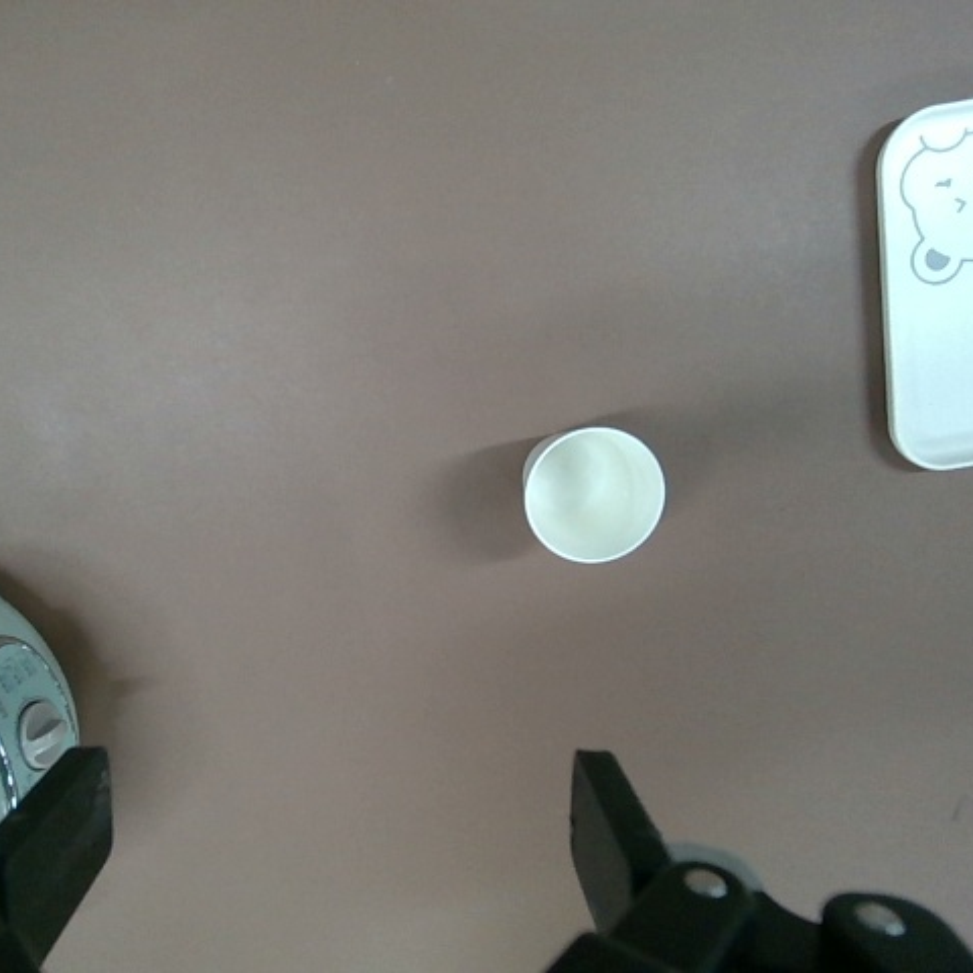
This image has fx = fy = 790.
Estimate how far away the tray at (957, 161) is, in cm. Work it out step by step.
Physical size ≈ 22.1 cm
Edge pixels: (954, 104), (954, 467)
Apparent size = 467 − 104 = 363 px
Depth = focal length × physical size ÷ apparent size = 790 × 22.1 ÷ 363 = 48.1 cm
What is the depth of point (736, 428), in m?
0.51
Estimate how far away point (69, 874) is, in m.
0.13
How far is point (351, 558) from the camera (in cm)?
53.3
